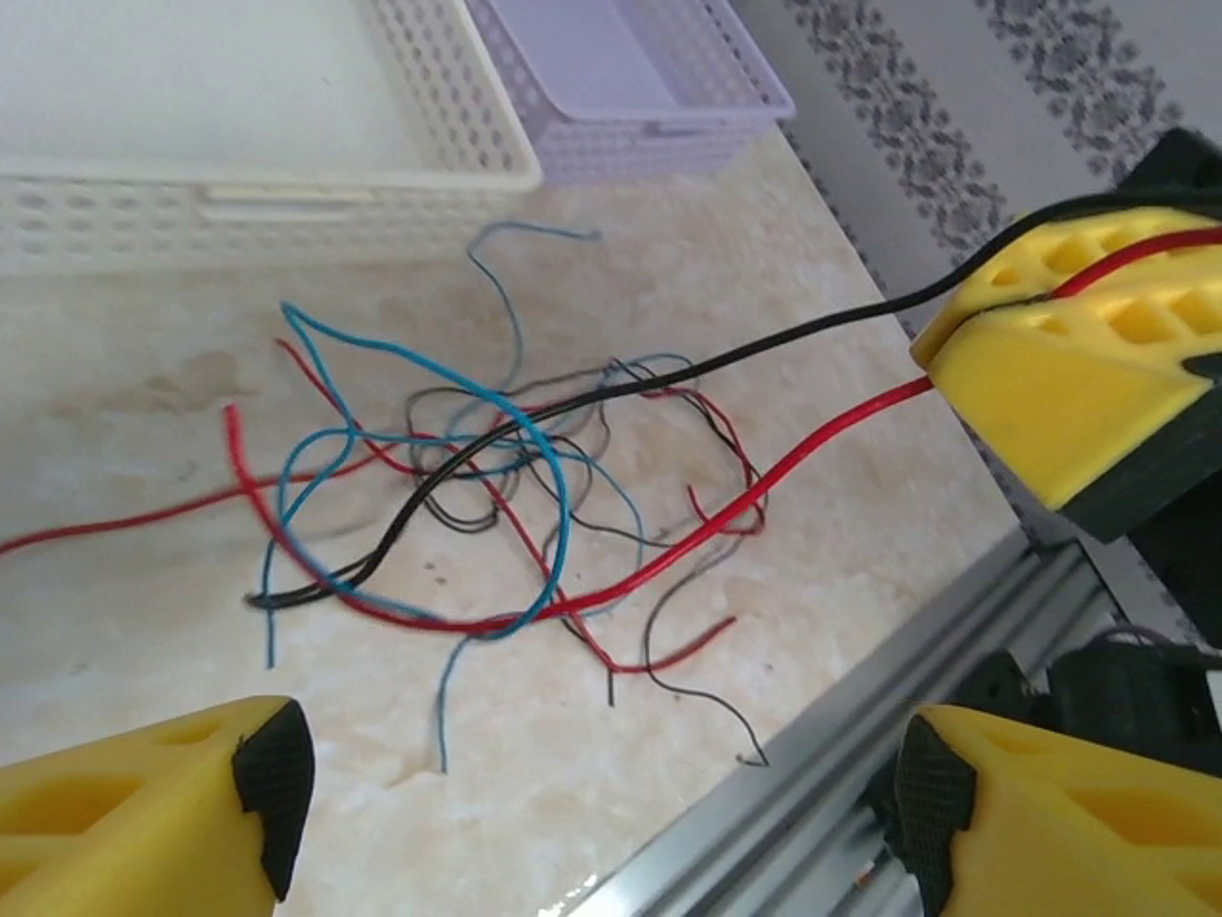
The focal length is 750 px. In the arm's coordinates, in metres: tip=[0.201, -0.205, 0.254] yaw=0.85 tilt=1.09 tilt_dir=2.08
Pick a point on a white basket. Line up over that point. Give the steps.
White basket: pixel (180, 132)
Where the gripper would land: (244, 848)
Offset right in the image ≈ -0.107 m
Offset up in the image ≈ 0.314 m
Image right, in the arm's axes = (cos(yaw), sin(yaw)) = (cos(0.85), sin(0.85)) = (0.660, 0.751)
Image up, in the arm's axes = (-sin(yaw), cos(yaw)) = (-0.751, 0.660)
Move = offset right × image right + offset up × image up = -0.107 × (0.660, 0.751) + 0.314 × (-0.751, 0.660) = (-0.306, 0.127) m
New position = tip + move = (0.201, -0.205) + (-0.306, 0.127) = (-0.105, -0.078) m
Length of the move = √((-0.306)² + 0.127²) = 0.331 m
Lined up before moving (within 0.02 m)? 0.331 ≥ 0.02, so no
